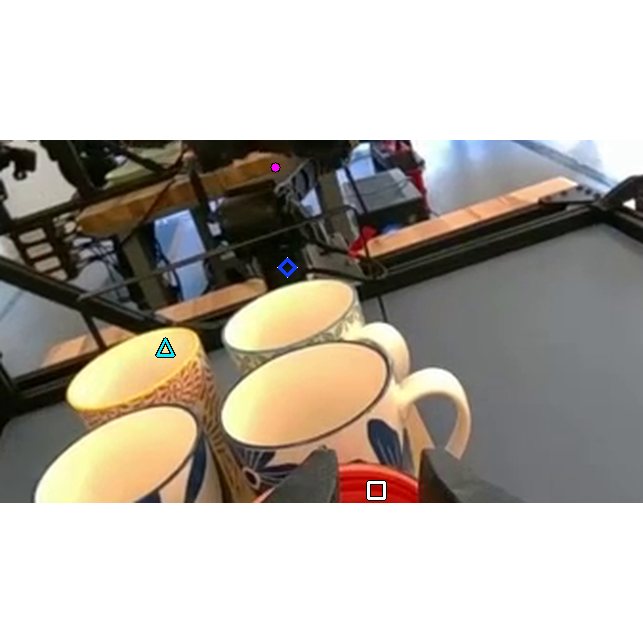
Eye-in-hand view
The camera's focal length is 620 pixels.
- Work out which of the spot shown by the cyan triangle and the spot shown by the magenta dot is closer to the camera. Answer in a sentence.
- Comparing how far the spot shown by the cyan triangle and the spot shown by the magenta dot are from the camera, the nearer is the spot shown by the cyan triangle.
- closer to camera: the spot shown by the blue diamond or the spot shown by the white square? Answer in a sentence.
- Checking the spot shown by the blue diamond against the spot shown by the white square, the one with less depth is the spot shown by the white square.
